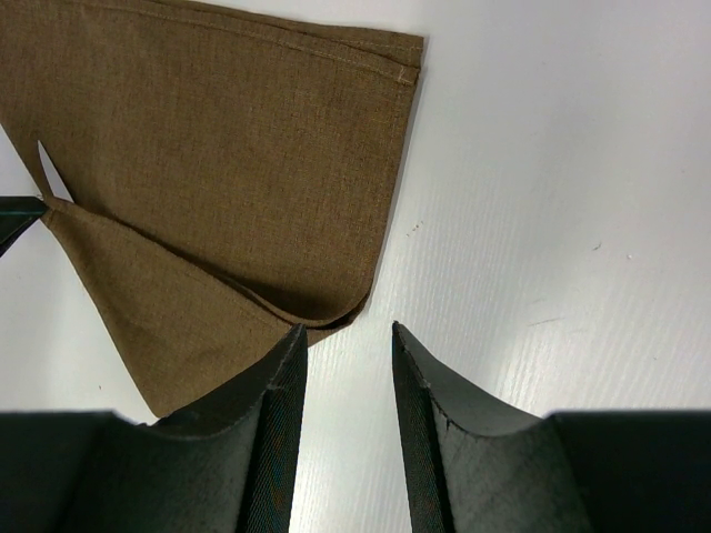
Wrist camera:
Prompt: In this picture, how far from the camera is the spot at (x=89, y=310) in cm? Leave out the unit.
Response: 39.5

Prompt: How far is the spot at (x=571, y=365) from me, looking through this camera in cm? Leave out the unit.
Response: 26.2

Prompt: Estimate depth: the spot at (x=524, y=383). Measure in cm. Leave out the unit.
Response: 27.4

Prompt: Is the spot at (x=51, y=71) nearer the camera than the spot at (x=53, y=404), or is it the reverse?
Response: spot at (x=51, y=71)

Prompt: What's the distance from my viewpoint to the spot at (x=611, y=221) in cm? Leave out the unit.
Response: 23.8

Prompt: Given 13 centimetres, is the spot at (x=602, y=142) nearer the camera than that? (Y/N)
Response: N

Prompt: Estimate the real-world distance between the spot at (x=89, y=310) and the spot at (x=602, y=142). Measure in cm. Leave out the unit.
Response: 42.4

